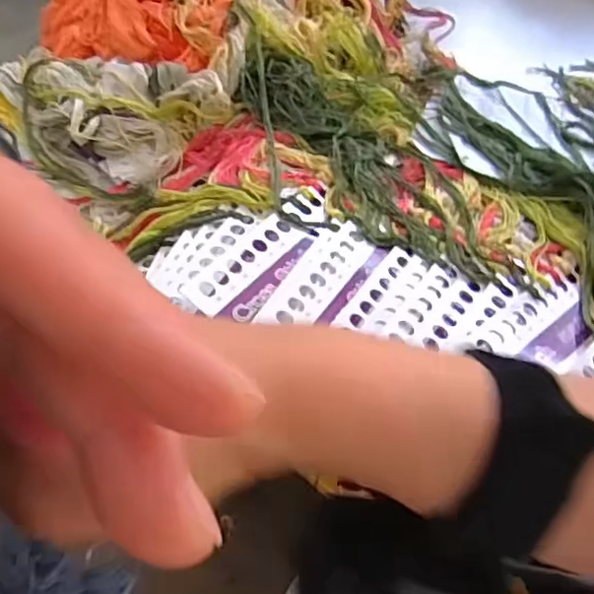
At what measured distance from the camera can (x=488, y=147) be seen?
511mm

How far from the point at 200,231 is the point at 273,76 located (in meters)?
0.178

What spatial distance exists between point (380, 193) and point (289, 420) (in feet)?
1.141

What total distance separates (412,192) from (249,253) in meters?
0.146

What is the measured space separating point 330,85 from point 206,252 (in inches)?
8.50

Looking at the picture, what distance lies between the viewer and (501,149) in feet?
1.675

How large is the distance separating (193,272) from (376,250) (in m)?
0.134

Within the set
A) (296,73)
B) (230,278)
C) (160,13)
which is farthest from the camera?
(160,13)

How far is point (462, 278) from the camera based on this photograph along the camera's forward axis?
1.420 ft

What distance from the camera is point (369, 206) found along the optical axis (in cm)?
46.3

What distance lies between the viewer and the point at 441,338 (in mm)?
401

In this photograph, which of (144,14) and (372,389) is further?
(144,14)

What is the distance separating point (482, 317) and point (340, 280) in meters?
0.102

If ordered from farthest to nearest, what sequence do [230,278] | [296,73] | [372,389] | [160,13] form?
[160,13], [296,73], [230,278], [372,389]

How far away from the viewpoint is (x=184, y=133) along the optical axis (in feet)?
1.885

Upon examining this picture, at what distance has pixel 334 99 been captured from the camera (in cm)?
55.0

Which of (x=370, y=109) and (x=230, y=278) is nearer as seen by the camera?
(x=230, y=278)

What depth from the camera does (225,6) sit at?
597 mm

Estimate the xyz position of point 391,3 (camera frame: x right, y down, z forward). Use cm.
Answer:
(10.6, -32.8, 66.4)

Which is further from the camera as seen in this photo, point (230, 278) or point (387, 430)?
point (230, 278)

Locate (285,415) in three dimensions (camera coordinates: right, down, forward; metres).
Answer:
(-0.003, 0.028, 0.146)

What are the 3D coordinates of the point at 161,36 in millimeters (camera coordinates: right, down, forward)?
(-133, -256, 600)

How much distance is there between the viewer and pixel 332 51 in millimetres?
584
